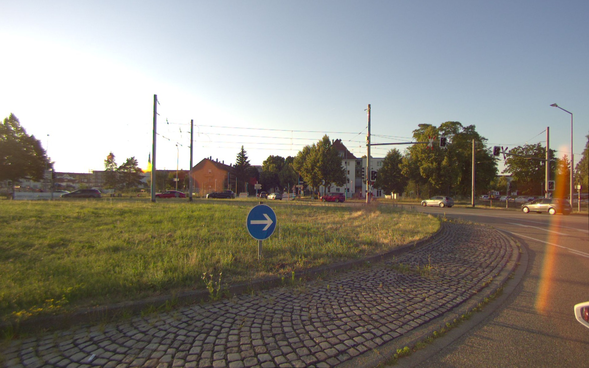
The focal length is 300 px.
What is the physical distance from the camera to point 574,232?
11704 mm

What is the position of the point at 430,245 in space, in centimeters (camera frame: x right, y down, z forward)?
(334, 142, 752)

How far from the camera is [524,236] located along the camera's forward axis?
1014 cm

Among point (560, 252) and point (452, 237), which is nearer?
point (560, 252)

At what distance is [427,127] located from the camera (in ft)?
152

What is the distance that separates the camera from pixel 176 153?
6101cm

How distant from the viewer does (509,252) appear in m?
7.06

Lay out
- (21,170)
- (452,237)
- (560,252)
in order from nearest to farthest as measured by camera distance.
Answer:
(560,252)
(452,237)
(21,170)

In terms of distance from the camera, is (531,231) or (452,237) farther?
(531,231)

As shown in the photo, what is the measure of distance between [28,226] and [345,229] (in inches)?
339

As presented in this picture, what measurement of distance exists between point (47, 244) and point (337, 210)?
1298cm

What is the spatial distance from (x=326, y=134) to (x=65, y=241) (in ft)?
182

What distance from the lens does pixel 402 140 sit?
27.2 meters

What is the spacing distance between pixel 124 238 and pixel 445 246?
738 centimetres

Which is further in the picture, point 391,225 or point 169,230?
point 391,225

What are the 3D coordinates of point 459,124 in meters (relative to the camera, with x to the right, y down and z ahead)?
(28.22, -10.19, 52.28)

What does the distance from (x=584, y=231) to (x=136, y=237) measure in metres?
15.8

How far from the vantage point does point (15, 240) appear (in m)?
6.06

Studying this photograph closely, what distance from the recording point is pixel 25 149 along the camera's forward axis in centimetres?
5461

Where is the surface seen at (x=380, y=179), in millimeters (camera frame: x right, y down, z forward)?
(16607, -1324, 59892)

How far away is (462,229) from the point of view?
10910 mm

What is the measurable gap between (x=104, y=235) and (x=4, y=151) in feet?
220

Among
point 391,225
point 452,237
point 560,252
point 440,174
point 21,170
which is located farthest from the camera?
point 21,170
